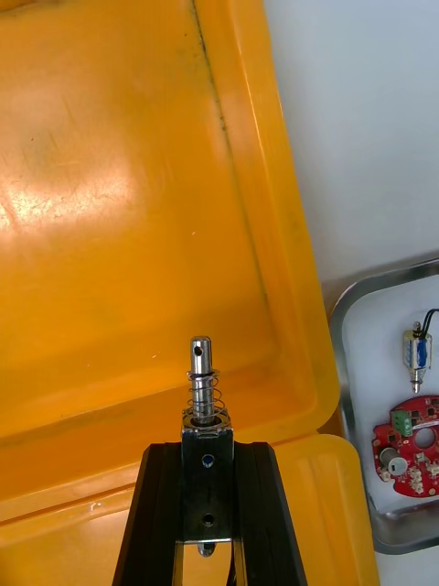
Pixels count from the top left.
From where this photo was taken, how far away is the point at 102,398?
Close to 27.8 centimetres.

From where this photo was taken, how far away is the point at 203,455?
Close to 9.4 centimetres.

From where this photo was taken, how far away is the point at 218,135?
Close to 23.8 centimetres.

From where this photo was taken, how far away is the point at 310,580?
Close to 34.3 centimetres.

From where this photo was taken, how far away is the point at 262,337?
Close to 27.7 centimetres.

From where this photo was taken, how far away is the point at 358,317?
Close to 27.7 centimetres.

